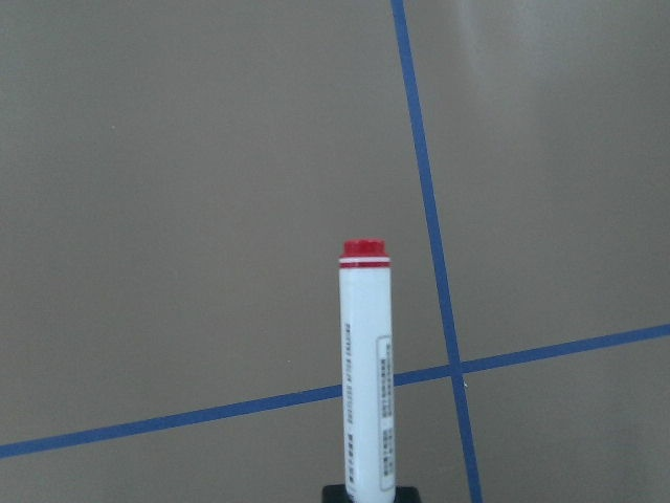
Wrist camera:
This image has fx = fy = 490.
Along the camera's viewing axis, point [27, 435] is 0.388 metres out.
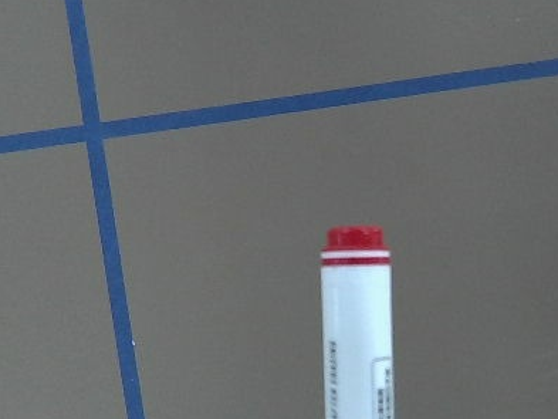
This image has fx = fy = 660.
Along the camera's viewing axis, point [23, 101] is 0.408 metres out.
